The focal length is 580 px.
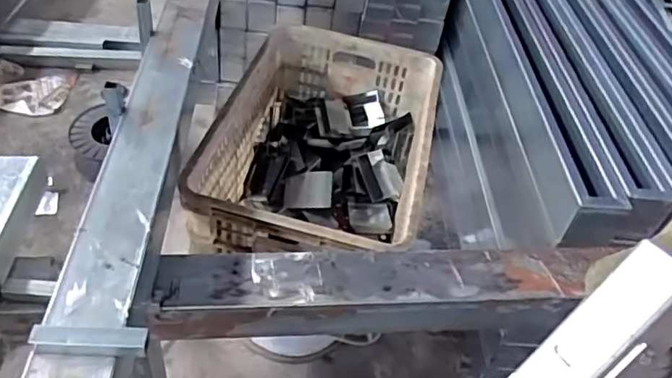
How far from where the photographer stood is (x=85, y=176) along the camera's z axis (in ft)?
5.208

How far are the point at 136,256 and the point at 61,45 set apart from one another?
163.2 centimetres

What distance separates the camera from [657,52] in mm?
2117

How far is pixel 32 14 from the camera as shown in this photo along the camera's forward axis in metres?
2.092

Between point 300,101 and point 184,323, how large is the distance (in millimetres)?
644

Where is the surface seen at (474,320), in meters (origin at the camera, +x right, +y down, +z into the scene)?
(0.186, 0.175, 0.799)

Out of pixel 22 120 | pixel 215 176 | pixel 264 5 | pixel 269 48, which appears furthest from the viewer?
pixel 22 120

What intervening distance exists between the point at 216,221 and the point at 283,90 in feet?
1.560

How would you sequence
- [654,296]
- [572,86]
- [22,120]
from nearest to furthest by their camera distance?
1. [654,296]
2. [22,120]
3. [572,86]

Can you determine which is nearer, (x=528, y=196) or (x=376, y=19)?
(x=376, y=19)

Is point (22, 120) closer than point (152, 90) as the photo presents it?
No

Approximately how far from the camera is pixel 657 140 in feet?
6.382

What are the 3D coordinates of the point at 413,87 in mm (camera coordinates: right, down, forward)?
(160, -210, 1184)

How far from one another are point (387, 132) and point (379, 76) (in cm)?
12.0

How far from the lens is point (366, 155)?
1.157 m

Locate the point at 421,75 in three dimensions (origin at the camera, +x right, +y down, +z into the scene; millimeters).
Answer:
(172, -231, 1158)

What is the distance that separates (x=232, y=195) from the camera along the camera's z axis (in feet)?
3.591

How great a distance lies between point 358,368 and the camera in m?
1.345

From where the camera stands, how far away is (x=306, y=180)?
1.176 m

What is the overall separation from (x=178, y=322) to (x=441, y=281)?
13.23 inches

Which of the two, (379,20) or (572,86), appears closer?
(379,20)

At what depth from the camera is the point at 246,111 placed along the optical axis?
109.7 centimetres

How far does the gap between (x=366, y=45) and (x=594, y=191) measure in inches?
48.05
